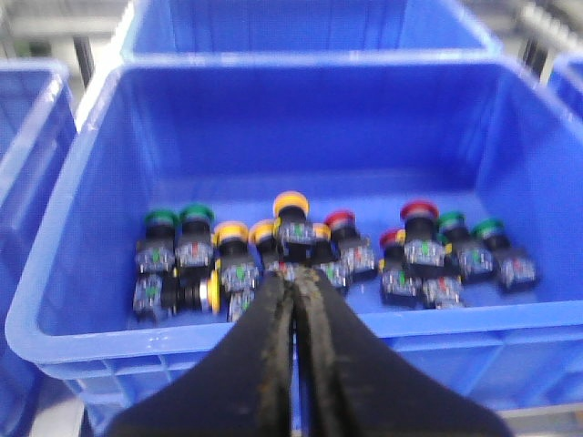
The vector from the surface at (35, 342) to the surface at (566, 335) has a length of 0.299 meters.
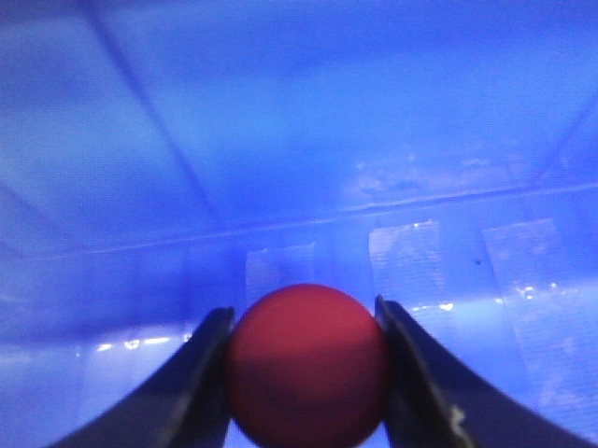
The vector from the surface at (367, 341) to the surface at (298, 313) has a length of 0.017 meters.
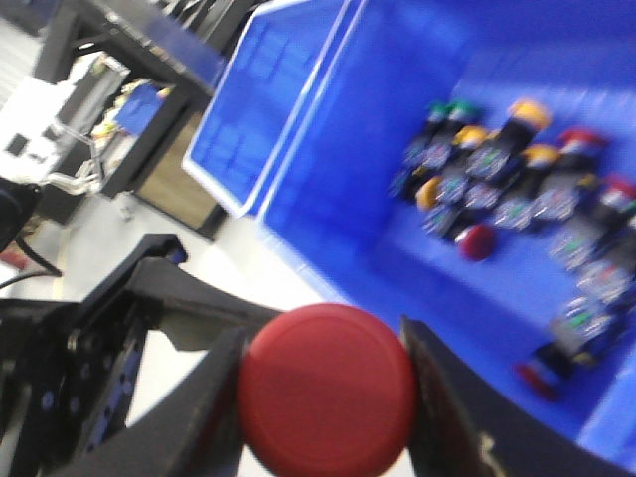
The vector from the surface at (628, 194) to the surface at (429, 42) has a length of 0.306 meters.
